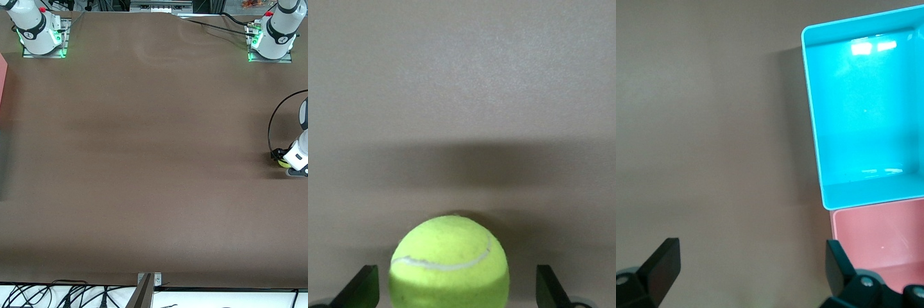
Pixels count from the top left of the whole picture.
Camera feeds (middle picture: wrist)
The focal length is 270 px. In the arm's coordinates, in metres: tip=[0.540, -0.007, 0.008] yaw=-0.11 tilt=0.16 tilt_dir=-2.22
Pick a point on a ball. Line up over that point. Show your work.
Ball: pixel (449, 273)
Where the gripper would land: (458, 269)
Offset right in the picture ≈ 0.001 m
Offset up in the picture ≈ 0.020 m
Picture right, in the arm's axes = (cos(yaw), sin(yaw)) = (cos(-0.11), sin(-0.11)) = (0.994, -0.110)
Picture up, in the arm's axes = (-sin(yaw), cos(yaw)) = (0.110, 0.994)
Move = offset right × picture right + offset up × picture up = 0.001 × (0.994, -0.110) + 0.020 × (0.110, 0.994) = (0.003, 0.020) m
Target = tip + move = (0.540, -0.007) + (0.003, 0.020) = (0.543, 0.013) m
Length of the move = √(0.003² + 0.020²) = 0.02022 m
Lined up to begin with (within 0.02 m)? 0.02022 ≥ 0.02, so no
